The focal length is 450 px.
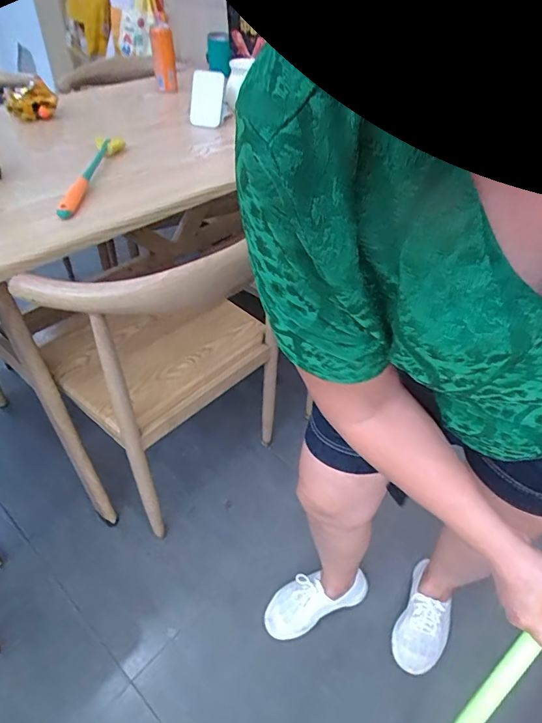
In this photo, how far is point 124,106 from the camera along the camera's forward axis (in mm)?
1101

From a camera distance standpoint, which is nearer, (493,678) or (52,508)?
(493,678)

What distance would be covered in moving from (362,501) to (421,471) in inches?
10.84

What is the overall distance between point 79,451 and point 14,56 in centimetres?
206.4

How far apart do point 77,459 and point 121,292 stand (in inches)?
20.76

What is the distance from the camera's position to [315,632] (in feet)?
3.196

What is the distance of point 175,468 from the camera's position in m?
1.193

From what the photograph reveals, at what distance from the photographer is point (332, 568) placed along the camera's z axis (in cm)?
89.7

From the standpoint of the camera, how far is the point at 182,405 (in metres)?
0.892

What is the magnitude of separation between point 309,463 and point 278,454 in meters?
0.584

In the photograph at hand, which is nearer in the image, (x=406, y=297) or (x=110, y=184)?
(x=406, y=297)

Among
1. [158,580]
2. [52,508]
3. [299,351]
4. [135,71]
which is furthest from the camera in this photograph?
[135,71]

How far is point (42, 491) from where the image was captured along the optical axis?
3.876 ft

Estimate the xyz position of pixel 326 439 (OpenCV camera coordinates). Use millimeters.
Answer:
(79, 111, 647)

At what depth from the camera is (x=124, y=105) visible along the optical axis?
110.6 cm

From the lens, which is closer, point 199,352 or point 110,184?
point 110,184

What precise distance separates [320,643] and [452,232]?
38.93 inches

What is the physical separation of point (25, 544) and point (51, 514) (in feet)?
0.278

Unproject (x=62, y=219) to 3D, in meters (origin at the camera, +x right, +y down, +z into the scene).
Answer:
(-0.313, -0.213, 0.684)

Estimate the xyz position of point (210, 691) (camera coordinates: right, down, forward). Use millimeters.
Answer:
(-120, 655, 902)

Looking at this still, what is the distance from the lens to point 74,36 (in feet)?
5.585

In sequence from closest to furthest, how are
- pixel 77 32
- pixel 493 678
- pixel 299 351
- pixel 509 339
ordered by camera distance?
1. pixel 509 339
2. pixel 299 351
3. pixel 493 678
4. pixel 77 32

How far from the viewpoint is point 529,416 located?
0.379 metres
